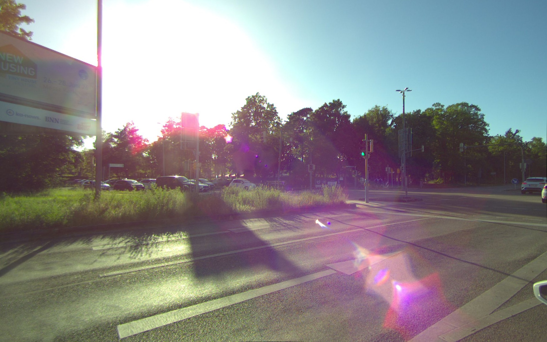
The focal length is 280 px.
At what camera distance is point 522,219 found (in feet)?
29.8

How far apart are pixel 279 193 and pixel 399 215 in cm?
486

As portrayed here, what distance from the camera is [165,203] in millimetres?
8529

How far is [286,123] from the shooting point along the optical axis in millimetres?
70172

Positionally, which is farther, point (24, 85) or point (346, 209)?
point (346, 209)

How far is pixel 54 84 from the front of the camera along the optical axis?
7815mm

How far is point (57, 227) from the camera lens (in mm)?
6526

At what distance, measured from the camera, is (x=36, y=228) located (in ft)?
20.6

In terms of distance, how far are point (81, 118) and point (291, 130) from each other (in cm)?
6492

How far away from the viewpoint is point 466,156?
71.1m

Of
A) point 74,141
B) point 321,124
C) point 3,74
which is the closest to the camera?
point 3,74

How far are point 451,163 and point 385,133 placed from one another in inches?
961

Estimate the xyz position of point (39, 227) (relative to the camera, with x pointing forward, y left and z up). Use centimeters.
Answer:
(636, 535, -118)

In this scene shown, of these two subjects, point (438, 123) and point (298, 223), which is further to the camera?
point (438, 123)

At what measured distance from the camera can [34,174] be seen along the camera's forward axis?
2186 centimetres

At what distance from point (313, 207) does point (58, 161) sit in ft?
75.5

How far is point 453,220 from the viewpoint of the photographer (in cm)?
891

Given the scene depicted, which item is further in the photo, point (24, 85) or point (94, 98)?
point (94, 98)

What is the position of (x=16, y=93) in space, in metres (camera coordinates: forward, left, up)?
(7.01, 6.46, 1.92)

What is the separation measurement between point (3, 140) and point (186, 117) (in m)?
13.8

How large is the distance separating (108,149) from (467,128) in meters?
89.0

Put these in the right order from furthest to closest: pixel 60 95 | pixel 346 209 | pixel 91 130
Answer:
pixel 346 209 > pixel 91 130 > pixel 60 95

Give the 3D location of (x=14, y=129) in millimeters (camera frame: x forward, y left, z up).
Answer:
(8693, 8076, 1304)
